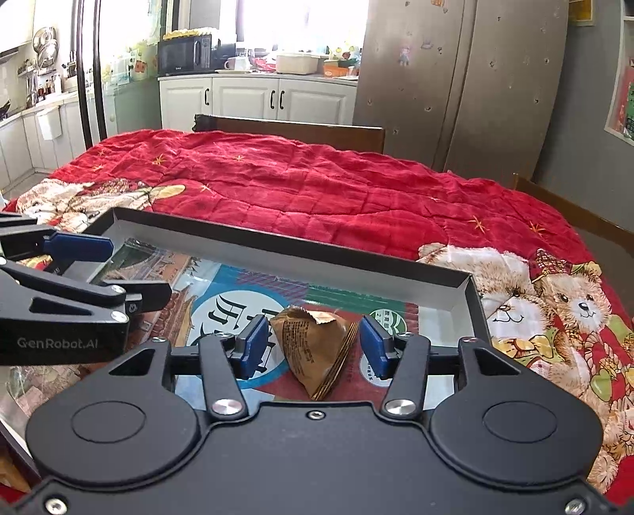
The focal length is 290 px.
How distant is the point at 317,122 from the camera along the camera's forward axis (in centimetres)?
158.9

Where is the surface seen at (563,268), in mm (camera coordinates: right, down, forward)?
(318, 25, 278)

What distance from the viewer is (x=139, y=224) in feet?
0.774

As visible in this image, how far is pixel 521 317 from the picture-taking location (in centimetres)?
21.7

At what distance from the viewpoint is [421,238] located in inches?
11.91

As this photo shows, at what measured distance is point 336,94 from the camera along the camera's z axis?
1476mm

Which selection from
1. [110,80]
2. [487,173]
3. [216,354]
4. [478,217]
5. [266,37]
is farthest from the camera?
[266,37]

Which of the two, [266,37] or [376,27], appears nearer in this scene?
[376,27]

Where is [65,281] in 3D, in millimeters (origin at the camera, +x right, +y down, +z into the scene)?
(-105, 14, 91)

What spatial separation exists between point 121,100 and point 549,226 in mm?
2297

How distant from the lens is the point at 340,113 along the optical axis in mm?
1534

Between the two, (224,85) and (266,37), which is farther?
(266,37)

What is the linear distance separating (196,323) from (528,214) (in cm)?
48.1

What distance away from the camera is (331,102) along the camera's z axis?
1.507 meters

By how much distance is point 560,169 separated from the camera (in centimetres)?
95.7

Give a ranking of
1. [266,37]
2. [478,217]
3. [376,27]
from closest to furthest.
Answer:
[478,217], [376,27], [266,37]

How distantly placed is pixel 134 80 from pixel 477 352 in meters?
2.336

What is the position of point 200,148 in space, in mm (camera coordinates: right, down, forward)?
(-192, -168, 451)

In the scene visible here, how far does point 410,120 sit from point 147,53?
1.864 m

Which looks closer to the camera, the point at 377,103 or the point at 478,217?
the point at 478,217

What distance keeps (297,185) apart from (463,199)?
0.240 metres

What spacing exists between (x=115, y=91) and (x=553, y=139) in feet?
8.490

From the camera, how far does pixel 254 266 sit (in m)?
0.229
